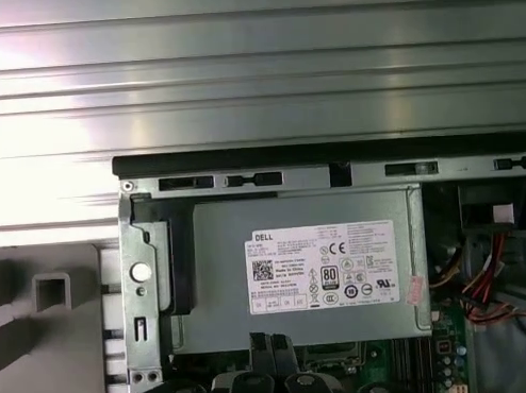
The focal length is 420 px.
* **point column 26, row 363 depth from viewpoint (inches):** 13.8
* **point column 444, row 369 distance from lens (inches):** 13.9
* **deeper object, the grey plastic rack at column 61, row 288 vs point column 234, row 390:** grey plastic rack at column 61, row 288
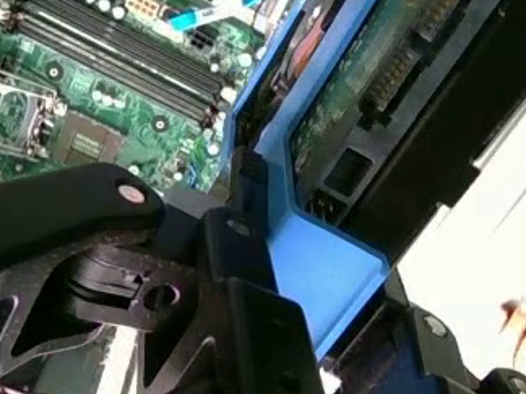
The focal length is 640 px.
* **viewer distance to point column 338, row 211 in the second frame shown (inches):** 5.3
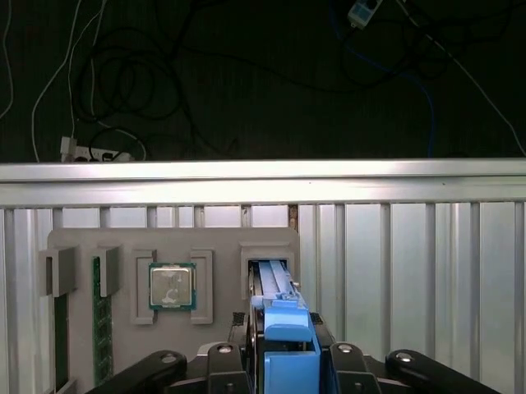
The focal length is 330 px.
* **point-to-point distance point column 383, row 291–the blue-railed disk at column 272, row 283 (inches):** 5.7
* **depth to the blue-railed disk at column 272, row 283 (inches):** 7.2
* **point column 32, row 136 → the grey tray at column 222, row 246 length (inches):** 45.4
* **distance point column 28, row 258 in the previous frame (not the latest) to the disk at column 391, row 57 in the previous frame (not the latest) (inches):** 3.1
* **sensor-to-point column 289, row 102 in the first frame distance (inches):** 15.1
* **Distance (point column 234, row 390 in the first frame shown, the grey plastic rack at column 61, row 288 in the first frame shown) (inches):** 11.1
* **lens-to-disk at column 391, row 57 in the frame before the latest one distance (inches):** 5.0
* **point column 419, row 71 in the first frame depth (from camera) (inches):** 15.4
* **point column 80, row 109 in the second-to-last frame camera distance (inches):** 17.1
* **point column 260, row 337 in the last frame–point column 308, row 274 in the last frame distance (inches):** 6.3
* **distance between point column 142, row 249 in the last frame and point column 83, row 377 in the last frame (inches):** 4.6
